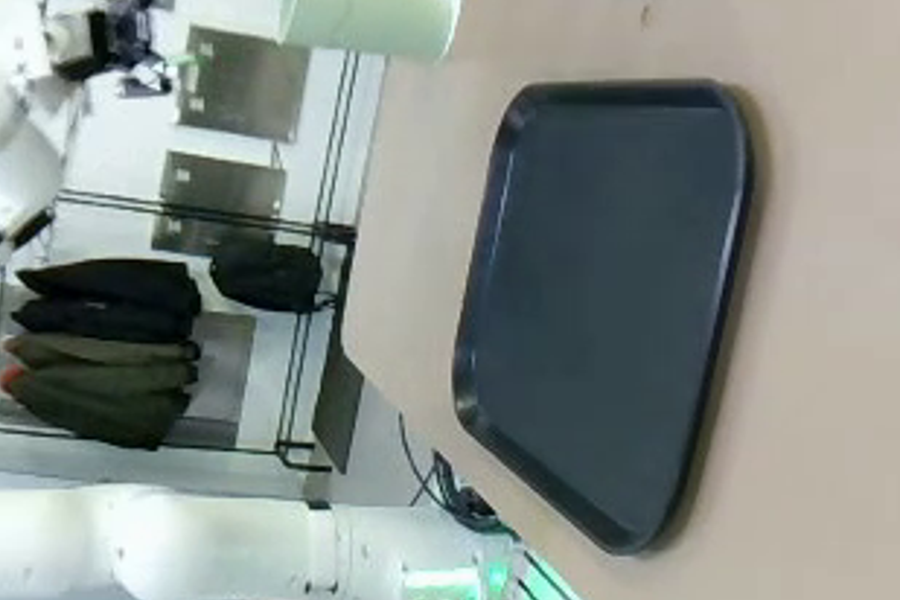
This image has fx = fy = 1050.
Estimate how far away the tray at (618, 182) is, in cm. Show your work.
Real size ≈ 26.7 cm
Edge pixels: (559, 509), (638, 83)
Apparent size = √((638 − 559)² + (509 − 83)²) = 433 px
Distance = focal length × real size ÷ apparent size = 1050 × 26.7 ÷ 433 = 64.7 cm
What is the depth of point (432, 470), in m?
1.14
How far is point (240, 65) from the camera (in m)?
4.21
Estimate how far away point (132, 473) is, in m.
4.41
